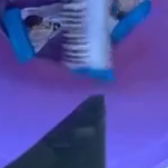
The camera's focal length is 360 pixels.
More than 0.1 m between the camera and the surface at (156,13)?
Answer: Yes
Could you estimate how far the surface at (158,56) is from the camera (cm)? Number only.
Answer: 21.8
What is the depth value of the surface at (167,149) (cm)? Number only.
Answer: 17.5
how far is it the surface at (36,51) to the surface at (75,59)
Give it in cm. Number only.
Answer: 2.6
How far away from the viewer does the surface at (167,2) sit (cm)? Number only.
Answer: 21.5
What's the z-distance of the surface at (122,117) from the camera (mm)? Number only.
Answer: 202
